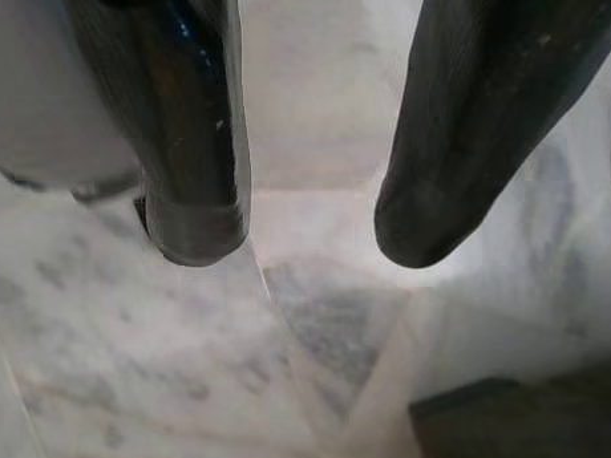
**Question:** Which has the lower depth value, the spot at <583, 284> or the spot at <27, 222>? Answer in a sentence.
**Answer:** Measured from the camera, the closer of the spot at <583, 284> and the spot at <27, 222> is the spot at <27, 222>.

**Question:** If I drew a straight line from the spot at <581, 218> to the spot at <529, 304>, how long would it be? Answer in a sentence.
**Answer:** The spot at <529, 304> lies at a distance from the spot at <581, 218> of about 5.2 inches.

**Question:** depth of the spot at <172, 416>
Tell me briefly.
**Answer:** The depth at the spot at <172, 416> is 24.3 inches.

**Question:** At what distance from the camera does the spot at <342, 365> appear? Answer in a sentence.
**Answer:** The distance from the camera to the spot at <342, 365> is 25.6 inches.

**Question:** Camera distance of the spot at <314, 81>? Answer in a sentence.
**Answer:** The range from the camera to the spot at <314, 81> is 24.8 inches.

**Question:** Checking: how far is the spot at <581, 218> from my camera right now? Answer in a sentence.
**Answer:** In this image, the depth of the spot at <581, 218> is roughly 27.7 inches.

